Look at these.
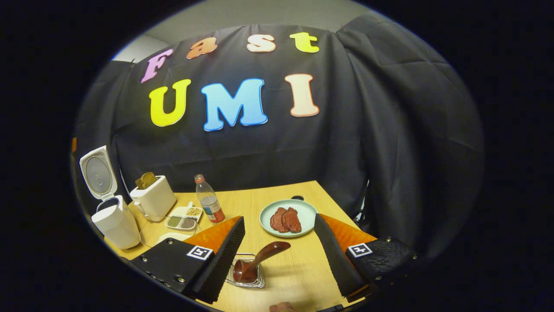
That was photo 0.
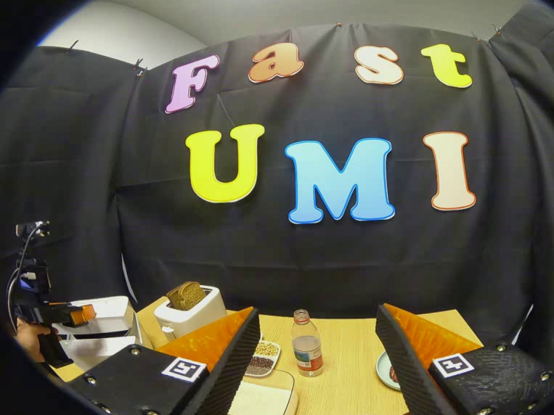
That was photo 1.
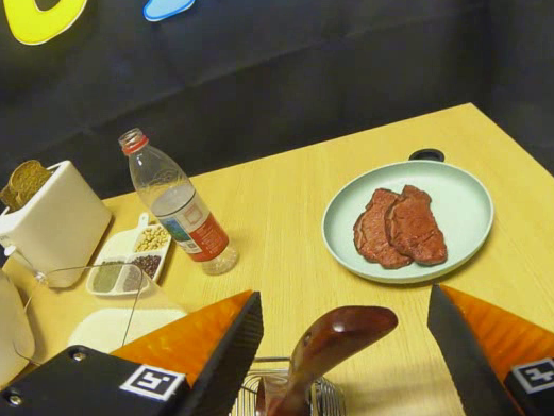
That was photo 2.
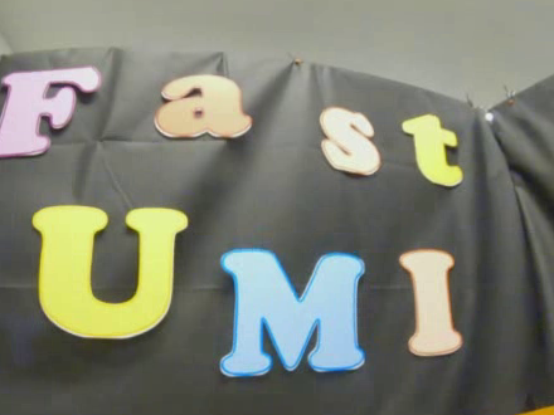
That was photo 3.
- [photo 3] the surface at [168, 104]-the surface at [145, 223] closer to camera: the surface at [145, 223]
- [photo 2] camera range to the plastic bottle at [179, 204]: 373 millimeters
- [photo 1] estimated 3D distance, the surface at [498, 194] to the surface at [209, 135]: 1098 millimeters
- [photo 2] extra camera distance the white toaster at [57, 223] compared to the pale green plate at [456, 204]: 162 millimeters
